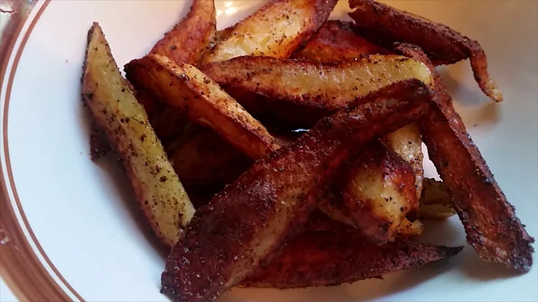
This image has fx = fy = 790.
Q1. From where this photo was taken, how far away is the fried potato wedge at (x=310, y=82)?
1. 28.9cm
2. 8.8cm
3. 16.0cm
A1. 1.

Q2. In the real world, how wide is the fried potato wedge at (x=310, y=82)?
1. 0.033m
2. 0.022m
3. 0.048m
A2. 2.

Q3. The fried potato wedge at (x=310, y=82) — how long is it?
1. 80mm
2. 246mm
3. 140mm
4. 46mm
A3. 1.

